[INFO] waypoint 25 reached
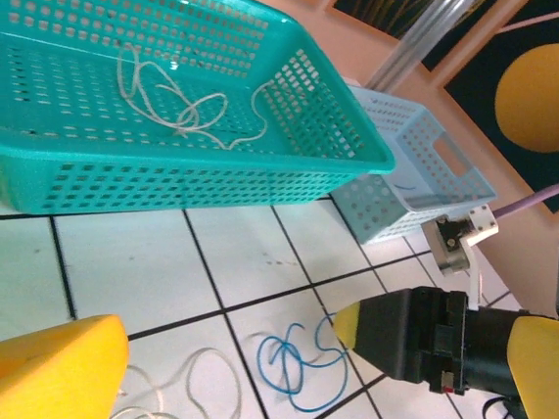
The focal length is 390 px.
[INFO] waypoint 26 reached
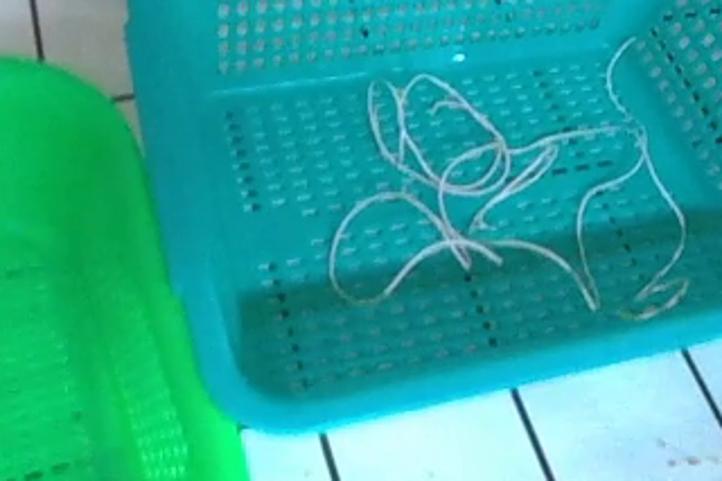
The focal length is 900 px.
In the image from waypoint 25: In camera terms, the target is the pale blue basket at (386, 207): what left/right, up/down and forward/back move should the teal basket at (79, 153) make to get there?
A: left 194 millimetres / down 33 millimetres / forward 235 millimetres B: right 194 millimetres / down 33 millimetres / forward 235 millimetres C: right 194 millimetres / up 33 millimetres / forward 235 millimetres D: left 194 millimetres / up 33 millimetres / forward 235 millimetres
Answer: B
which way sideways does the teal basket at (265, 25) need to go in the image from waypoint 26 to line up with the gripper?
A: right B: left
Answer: A
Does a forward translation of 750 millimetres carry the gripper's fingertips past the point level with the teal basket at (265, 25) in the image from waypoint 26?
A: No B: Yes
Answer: B
